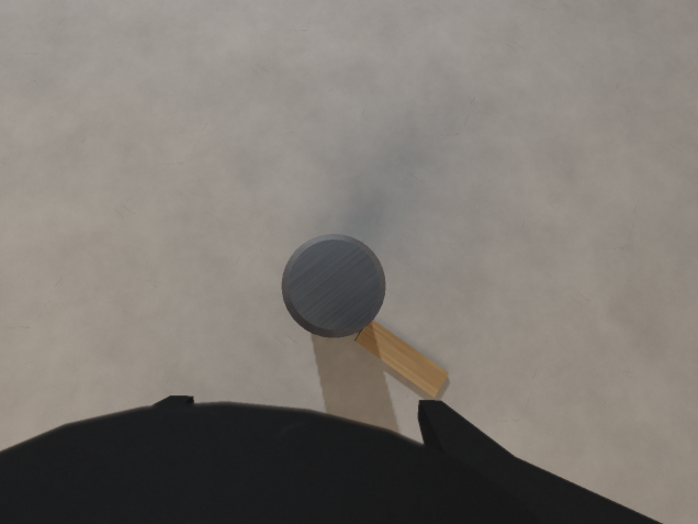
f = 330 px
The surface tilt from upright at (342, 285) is 90 degrees.
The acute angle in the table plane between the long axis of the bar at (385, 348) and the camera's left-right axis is 35 degrees.
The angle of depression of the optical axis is 79 degrees.
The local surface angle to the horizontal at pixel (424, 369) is 0 degrees.
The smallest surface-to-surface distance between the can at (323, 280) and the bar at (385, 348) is 0.8 centimetres.
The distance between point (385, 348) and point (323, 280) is 14.3 centimetres.
